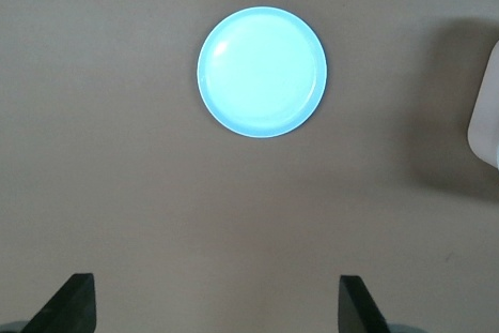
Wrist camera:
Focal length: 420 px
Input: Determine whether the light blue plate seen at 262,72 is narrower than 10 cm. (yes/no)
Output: no
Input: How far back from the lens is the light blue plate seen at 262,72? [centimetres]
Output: 60.6 cm
